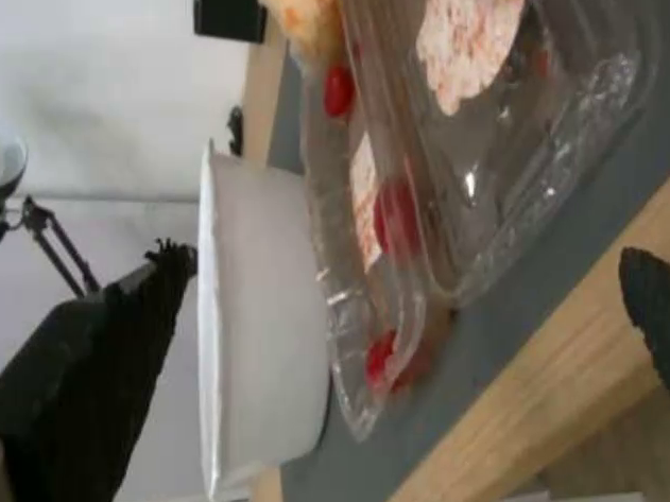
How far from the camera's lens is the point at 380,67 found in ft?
0.830

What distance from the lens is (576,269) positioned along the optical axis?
16.3 centimetres

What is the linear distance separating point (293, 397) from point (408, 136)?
0.206 metres

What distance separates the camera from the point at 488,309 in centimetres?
21.2

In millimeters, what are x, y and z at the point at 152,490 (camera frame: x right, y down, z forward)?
(-377, 374, 1085)

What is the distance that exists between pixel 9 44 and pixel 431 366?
0.834 meters

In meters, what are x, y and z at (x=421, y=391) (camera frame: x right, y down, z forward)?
(0.045, 0.055, 0.269)

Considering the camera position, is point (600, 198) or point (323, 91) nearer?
point (600, 198)

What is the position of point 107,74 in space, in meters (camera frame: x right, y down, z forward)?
(-0.377, -0.220, 0.885)

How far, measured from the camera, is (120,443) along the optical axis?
0.315 ft

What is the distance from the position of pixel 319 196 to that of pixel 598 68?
199mm

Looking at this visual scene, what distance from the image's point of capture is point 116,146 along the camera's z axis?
99.3cm

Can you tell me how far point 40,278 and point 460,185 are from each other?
3.542 ft

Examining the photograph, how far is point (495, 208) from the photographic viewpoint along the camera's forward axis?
0.184 metres

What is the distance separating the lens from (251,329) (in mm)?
362

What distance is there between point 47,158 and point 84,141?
0.077 m

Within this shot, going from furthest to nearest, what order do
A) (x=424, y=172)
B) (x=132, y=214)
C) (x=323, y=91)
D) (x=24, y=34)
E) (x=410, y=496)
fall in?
(x=132, y=214) > (x=24, y=34) > (x=323, y=91) > (x=410, y=496) > (x=424, y=172)

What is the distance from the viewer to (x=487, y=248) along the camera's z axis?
0.183 meters

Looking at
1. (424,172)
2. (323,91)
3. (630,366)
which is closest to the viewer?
(630,366)

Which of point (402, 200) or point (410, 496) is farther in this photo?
point (410, 496)

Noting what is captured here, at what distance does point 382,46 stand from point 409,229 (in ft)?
0.248

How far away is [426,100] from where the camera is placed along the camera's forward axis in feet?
0.738

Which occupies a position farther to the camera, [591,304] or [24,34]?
[24,34]
